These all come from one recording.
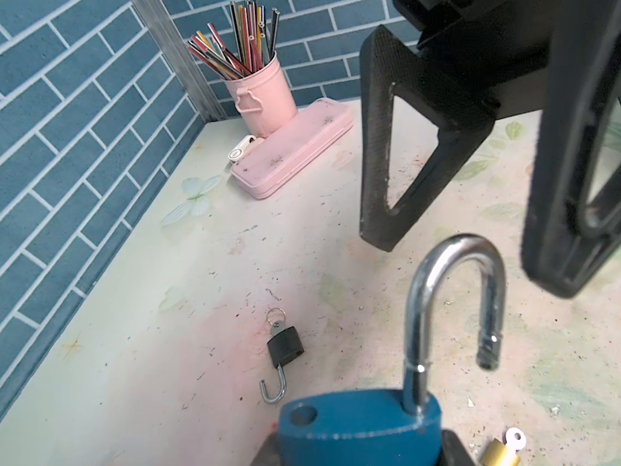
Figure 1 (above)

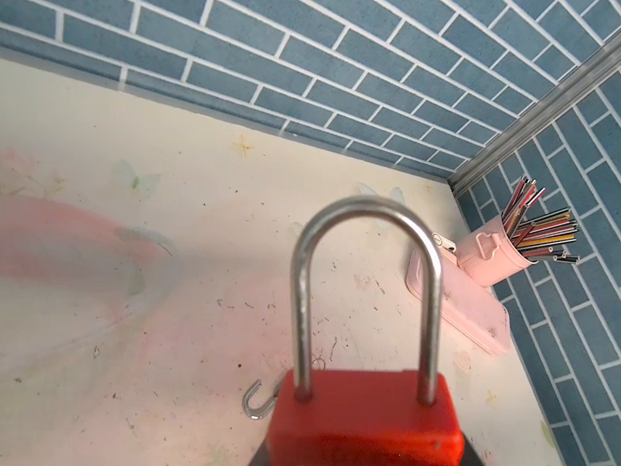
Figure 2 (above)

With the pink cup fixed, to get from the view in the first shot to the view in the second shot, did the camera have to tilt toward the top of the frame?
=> yes
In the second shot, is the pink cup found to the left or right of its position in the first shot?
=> right
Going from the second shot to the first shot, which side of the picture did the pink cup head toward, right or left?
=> left
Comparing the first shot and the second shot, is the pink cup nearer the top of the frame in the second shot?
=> no
